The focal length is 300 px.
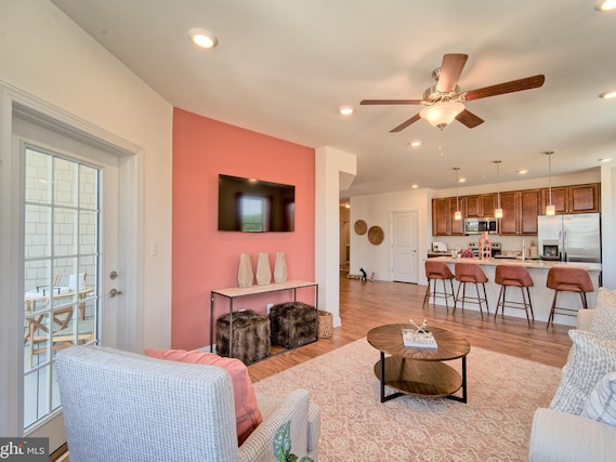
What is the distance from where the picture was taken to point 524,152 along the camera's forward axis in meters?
4.40

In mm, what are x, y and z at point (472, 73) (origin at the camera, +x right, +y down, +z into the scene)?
(1263, -1210, 2241)

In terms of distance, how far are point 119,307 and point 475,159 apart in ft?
17.3

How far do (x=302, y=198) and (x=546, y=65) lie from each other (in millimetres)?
2880

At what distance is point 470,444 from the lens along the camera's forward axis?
5.94ft

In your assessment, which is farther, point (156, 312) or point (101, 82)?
point (156, 312)

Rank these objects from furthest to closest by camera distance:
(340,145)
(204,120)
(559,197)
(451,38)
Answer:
(559,197), (340,145), (204,120), (451,38)

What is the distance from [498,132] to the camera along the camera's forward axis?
3590 millimetres

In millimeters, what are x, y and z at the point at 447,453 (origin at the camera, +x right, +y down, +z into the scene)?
(831, 1320, 1742)

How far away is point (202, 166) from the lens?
322 cm

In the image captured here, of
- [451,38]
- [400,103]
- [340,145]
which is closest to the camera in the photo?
[451,38]

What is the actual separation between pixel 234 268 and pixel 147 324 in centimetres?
110

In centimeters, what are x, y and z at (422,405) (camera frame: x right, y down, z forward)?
(87, 132, 224)

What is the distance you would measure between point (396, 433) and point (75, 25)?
125 inches

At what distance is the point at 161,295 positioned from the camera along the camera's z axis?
2763 mm

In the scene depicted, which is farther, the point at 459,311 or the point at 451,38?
the point at 459,311

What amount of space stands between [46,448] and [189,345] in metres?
1.71

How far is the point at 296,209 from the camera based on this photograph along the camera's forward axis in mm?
4140

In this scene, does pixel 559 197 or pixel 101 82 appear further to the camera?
pixel 559 197

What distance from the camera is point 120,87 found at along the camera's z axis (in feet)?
7.35

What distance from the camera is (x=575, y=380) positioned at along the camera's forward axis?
3.79 ft

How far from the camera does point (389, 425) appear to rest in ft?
6.60

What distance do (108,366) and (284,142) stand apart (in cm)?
344
